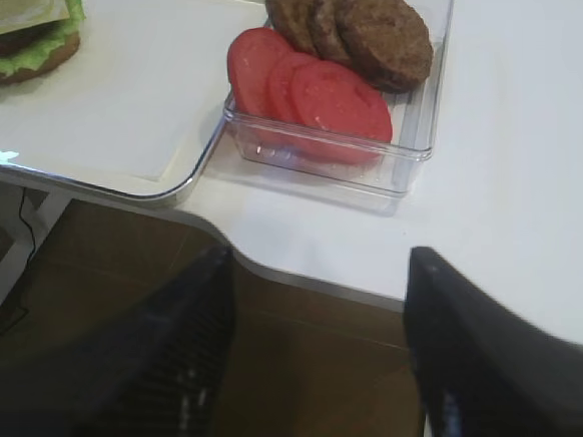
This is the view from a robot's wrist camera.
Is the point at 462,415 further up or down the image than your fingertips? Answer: The point at 462,415 is further down in the image.
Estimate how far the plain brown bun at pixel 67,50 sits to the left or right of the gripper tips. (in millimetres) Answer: My estimate is 194 mm to the left.
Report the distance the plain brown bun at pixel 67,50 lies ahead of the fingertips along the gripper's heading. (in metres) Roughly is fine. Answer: It's 0.28 m.
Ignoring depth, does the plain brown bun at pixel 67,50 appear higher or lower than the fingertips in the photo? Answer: In the photo, the plain brown bun at pixel 67,50 appears higher than the fingertips.
